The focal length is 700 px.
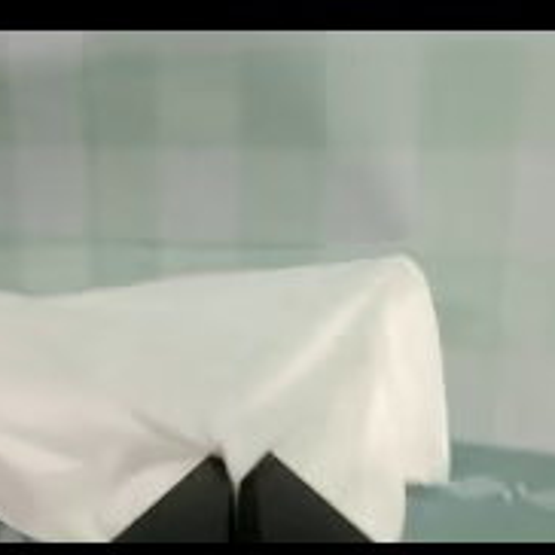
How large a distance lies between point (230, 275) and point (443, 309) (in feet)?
0.319

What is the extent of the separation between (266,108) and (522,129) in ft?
0.353

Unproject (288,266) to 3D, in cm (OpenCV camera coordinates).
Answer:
(0.5, -0.5, 32.7)

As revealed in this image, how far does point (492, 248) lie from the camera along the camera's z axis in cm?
30.4

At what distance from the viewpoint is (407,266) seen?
311 millimetres

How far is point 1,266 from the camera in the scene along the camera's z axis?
364mm

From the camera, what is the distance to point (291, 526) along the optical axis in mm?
135

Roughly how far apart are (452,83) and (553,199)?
6.3 centimetres

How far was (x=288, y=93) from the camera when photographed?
0.315 m

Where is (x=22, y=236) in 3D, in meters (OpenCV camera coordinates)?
(-0.132, -0.022, 0.358)

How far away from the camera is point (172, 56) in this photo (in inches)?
12.76

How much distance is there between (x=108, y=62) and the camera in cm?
33.2

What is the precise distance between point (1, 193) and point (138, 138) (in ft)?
0.272

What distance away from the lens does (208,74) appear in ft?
1.056

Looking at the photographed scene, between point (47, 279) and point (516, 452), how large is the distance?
0.242 meters

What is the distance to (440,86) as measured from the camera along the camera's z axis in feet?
0.986

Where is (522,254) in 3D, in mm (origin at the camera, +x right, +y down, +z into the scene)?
(102, -9, 301)
